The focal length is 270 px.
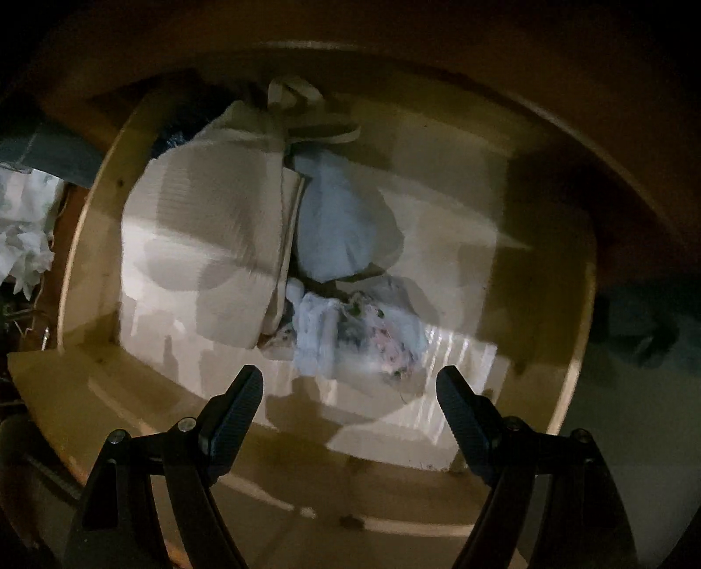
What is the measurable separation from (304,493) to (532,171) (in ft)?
0.98

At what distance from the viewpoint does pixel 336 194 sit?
6.06 inches

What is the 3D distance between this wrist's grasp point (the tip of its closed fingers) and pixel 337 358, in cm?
2.0

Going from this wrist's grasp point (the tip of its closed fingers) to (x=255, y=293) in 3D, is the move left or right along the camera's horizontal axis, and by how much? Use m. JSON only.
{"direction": "left", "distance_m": 0.057}

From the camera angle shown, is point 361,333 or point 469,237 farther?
point 469,237

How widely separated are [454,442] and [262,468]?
14.4cm

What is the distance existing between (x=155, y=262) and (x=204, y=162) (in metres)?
0.07

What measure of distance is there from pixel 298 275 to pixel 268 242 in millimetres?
30

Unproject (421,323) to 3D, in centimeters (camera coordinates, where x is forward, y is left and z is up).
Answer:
(18.8, -5.1, -1.9)

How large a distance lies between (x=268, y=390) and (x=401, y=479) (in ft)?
0.38

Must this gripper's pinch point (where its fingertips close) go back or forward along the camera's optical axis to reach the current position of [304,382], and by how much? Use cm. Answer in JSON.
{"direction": "forward", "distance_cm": 5.8}

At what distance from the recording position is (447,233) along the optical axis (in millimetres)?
191

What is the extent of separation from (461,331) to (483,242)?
7.2 centimetres

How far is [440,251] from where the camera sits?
0.19 meters

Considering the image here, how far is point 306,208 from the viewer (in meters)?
0.15

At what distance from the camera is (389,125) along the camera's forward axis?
19.8cm

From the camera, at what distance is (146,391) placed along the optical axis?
145mm

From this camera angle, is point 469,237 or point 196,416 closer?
point 196,416

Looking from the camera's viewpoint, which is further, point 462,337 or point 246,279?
point 462,337

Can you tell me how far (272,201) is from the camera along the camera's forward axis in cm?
14.3

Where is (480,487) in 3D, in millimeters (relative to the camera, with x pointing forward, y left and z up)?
(138, -92, -133)

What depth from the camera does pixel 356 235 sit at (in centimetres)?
15.8

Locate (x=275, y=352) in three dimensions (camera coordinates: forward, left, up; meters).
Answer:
(0.169, 0.048, -0.036)

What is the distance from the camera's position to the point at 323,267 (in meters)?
0.16

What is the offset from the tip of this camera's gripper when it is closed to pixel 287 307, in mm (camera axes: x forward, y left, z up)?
(29, 38, 30)
